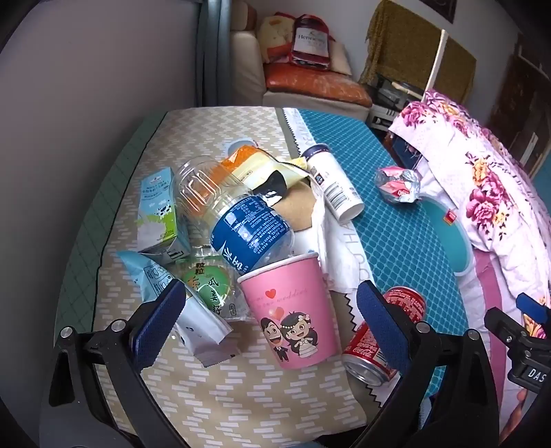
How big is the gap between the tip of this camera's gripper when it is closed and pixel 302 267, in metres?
0.034

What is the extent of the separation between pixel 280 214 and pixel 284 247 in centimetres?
6.3

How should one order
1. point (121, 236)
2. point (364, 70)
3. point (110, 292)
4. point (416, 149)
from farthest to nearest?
point (364, 70) → point (416, 149) → point (121, 236) → point (110, 292)

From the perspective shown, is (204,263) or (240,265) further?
(204,263)

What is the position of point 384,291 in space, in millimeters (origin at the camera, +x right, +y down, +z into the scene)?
(142, 83, 223)

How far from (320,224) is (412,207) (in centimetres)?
23.0

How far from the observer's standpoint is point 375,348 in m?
0.134

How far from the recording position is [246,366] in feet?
0.548

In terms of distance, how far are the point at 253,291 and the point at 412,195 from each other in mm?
275

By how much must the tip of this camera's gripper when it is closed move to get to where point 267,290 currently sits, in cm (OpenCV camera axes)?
(-0.1, 1.4, 1.9)

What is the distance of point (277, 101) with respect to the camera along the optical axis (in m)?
1.018

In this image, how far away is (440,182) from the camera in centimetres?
50.6

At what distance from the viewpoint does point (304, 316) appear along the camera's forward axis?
143 mm

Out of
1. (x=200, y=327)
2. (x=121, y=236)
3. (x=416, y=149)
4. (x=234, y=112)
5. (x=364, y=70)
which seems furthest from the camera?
(x=364, y=70)

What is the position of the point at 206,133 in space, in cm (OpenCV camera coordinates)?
(-12.6, -18.2, 38.4)

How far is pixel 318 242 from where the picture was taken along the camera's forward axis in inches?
8.23

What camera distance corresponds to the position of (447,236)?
1.418ft

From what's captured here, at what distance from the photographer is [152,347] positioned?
2.60 inches

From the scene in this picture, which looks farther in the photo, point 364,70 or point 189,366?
point 364,70

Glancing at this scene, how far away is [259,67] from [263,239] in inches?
42.28

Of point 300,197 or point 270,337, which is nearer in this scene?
point 270,337

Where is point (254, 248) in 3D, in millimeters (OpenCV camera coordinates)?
(-11, 18, 160)

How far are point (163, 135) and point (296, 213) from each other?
13.33 inches

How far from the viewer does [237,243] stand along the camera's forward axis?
6.45 inches

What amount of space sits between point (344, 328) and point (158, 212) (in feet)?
0.776

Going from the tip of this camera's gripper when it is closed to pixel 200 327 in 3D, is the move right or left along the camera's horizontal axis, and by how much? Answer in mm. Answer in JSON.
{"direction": "left", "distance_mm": 54}

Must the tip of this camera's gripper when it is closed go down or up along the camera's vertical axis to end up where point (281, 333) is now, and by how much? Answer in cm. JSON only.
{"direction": "down", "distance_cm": 4.7}
